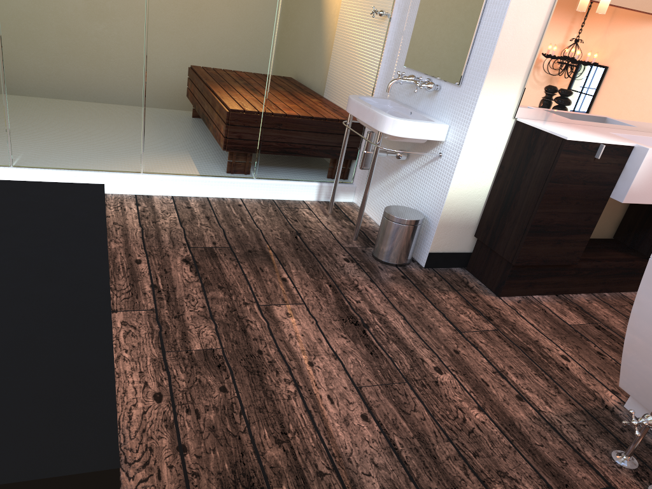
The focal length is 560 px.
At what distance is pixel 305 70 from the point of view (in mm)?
3371

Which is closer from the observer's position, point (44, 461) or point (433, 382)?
point (44, 461)

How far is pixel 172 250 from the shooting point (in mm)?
2780

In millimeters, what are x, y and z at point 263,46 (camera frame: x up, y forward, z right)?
(1262, 3223, -358)

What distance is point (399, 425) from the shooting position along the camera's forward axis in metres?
1.90

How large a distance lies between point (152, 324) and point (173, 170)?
148 centimetres

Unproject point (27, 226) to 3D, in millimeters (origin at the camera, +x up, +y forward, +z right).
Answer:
(73, 1011, -535)

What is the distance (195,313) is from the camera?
7.55 ft

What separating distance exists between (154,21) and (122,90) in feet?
1.33

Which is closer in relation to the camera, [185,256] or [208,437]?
[208,437]

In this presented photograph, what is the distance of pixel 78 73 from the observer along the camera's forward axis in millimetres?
2976

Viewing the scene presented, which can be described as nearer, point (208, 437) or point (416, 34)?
point (208, 437)

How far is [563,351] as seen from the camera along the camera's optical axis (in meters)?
2.52

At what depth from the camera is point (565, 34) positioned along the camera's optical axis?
8.61ft

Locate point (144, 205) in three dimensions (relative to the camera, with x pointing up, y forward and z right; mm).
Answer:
(355, 3248, -1043)

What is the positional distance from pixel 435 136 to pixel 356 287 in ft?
2.86

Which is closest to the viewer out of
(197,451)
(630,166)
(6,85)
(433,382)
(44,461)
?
(44,461)

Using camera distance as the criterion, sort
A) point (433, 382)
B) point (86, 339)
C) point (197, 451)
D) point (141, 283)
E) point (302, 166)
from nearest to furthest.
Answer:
point (86, 339), point (197, 451), point (433, 382), point (141, 283), point (302, 166)

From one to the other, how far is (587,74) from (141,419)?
255 centimetres

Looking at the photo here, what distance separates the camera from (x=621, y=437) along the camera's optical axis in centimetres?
204

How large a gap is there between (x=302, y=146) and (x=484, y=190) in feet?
4.06

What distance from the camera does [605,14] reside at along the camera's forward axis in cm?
255

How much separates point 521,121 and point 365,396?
160cm
